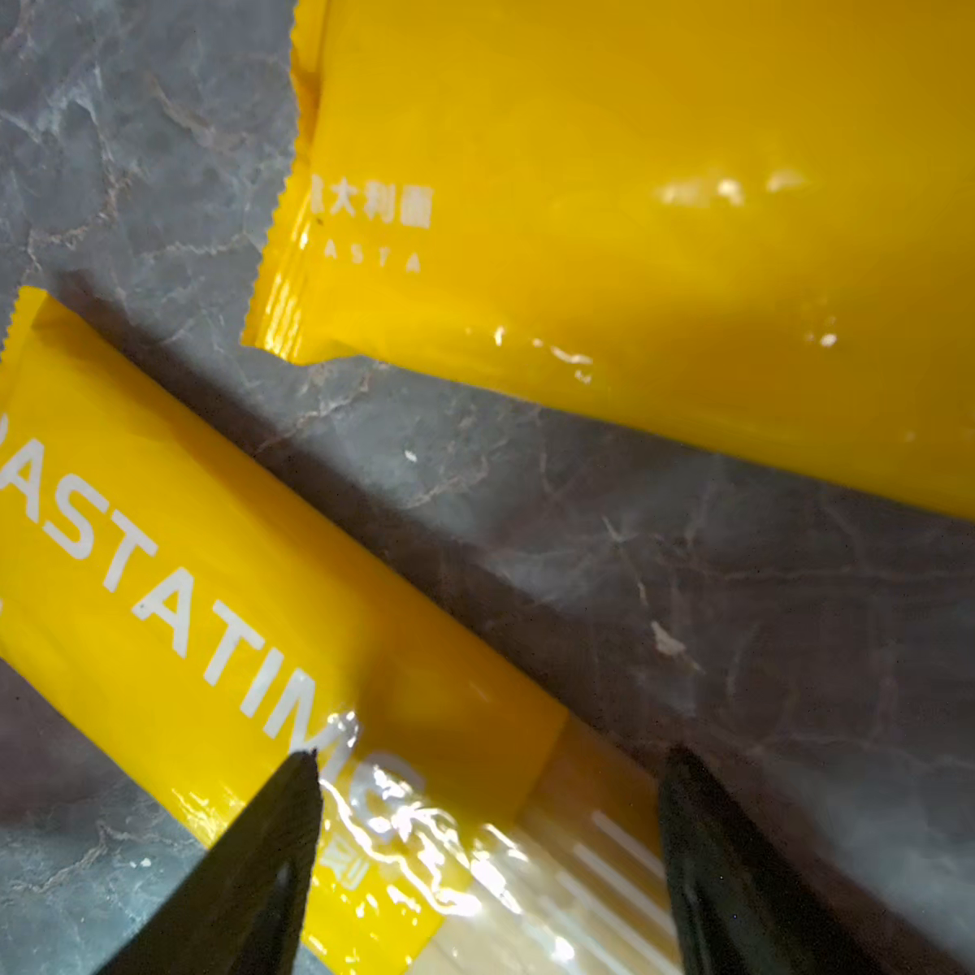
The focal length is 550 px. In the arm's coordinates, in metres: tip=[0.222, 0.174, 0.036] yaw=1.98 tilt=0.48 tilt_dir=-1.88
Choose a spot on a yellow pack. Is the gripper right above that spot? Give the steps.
Yellow pack: pixel (205, 624)
Where the gripper would land: (482, 770)
Offset right in the image: about -0.058 m
Offset up in the image: about 0.020 m
Image right, in the arm's axes = (cos(yaw), sin(yaw)) = (cos(1.98), sin(1.98)) = (-0.398, 0.917)
Image up, in the arm's axes = (-sin(yaw), cos(yaw)) = (-0.917, -0.398)
Move = offset right * image right + offset up * image up = -0.058 * (-0.398, 0.917) + 0.020 * (-0.917, -0.398) = (0.005, -0.061) m
Goal = tip + move = (0.222, 0.174) + (0.005, -0.061) = (0.227, 0.113) m
Distance to move = sqrt(0.005^2 + (-0.061)^2) = 0.061 m
Lined up (within 0.02 m)? 0.061 >= 0.02, so no
